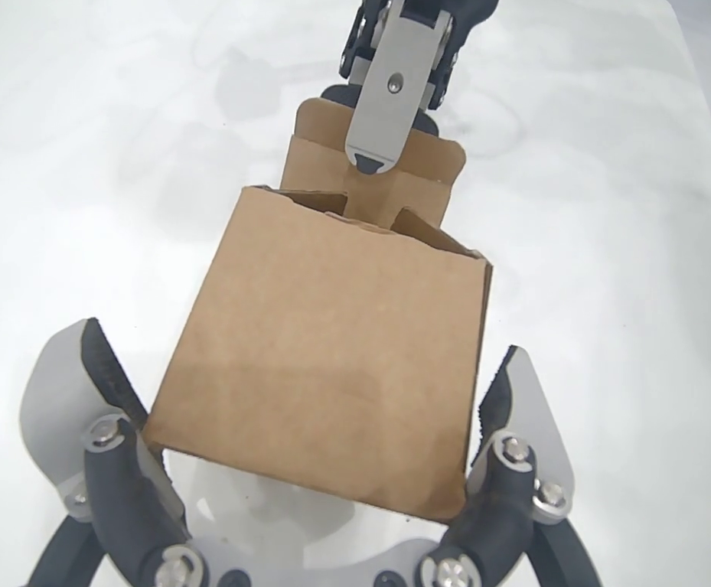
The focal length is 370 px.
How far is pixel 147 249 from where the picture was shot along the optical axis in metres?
0.183

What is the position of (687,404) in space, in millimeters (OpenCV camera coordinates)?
(196, 64, 217)

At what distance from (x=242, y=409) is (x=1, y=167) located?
0.732ft

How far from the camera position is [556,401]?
19.9cm

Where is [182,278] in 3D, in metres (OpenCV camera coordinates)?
(-0.088, -0.008, 0.181)

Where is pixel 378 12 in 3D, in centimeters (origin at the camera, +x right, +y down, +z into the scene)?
(0.8, -10.1, 13.9)

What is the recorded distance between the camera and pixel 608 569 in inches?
6.53

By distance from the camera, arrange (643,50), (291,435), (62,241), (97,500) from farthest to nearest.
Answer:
(643,50), (62,241), (291,435), (97,500)

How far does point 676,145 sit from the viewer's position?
32.3 centimetres

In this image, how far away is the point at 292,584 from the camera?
5.1 cm

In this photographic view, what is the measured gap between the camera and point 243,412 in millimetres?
82

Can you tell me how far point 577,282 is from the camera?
0.775ft

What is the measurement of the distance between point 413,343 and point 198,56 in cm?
26.0

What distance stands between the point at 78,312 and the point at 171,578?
0.521ft

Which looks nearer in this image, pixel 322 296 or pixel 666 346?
pixel 322 296

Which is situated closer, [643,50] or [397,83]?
[397,83]

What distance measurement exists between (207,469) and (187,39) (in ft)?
0.920

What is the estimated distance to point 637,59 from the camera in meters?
0.369

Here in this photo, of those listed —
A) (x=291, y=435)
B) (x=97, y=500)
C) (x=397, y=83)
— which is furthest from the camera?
(x=397, y=83)

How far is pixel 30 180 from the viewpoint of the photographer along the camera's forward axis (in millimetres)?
185

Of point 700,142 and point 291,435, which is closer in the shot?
point 291,435

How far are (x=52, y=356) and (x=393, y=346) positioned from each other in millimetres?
90

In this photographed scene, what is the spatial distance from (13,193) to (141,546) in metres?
0.218
